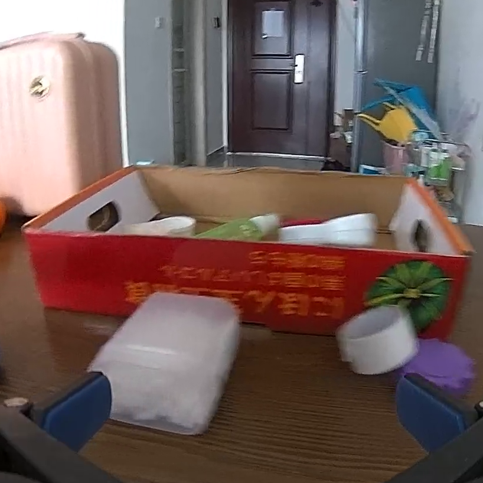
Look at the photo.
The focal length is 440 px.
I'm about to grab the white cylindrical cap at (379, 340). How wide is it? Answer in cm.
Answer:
5 centimeters
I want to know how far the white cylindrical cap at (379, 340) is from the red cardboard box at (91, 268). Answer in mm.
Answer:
208 millimeters
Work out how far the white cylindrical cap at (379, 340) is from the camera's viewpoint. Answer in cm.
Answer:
25 centimeters
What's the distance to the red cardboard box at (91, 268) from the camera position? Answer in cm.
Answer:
31 centimeters
